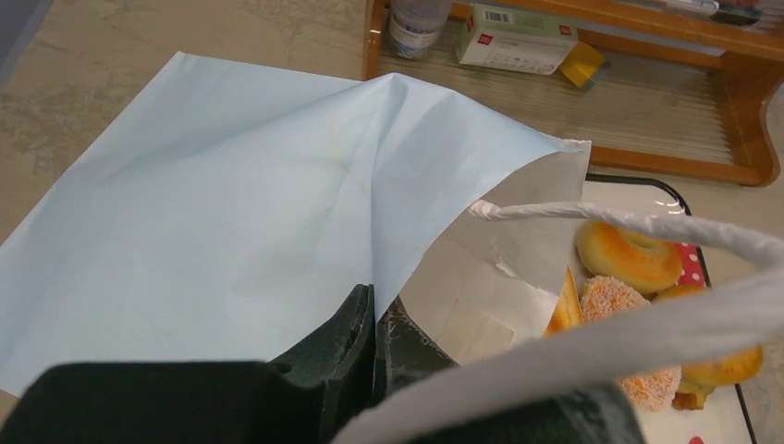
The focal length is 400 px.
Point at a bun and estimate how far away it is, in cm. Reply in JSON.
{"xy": [621, 254], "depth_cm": 35.8}
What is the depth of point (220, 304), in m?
0.232
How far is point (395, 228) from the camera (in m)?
0.131
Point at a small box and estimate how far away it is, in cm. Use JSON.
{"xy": [520, 41], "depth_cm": 40.7}
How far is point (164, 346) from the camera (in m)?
0.233
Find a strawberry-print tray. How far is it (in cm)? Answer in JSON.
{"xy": [716, 425], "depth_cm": 37.7}
